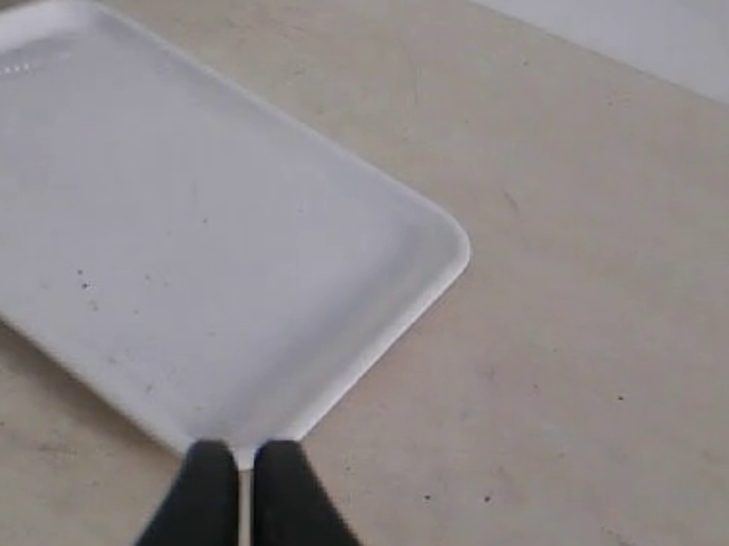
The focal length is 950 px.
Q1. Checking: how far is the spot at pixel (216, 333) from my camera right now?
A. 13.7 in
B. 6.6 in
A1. A.

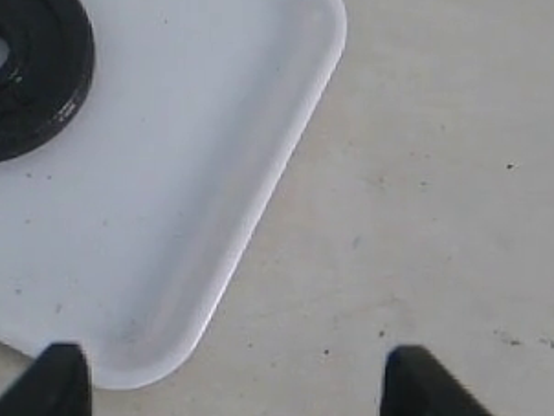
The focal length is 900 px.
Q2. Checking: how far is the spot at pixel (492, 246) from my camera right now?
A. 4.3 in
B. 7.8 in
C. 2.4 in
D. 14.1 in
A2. D.

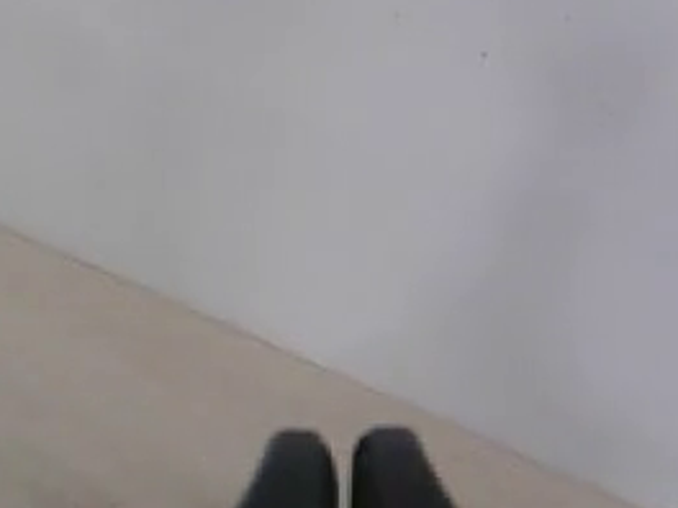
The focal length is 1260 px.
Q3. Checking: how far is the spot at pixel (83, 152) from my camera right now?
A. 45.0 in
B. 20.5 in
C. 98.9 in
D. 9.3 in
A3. A.

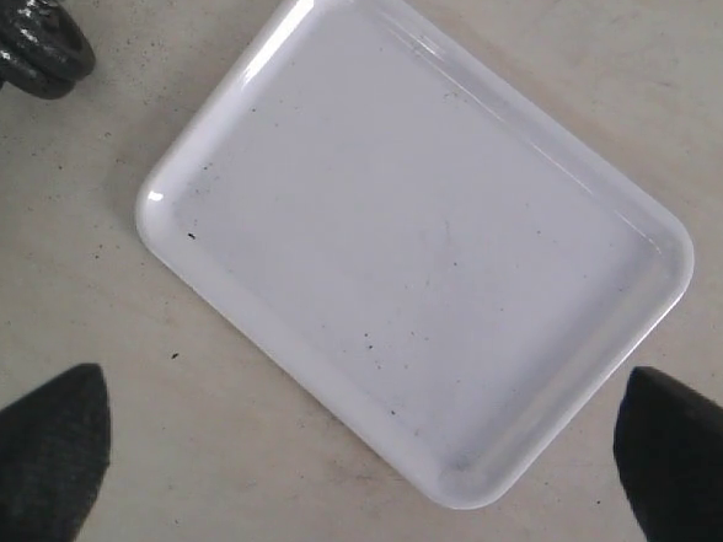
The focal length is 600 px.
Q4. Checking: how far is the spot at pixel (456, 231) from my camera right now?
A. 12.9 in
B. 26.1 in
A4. A.

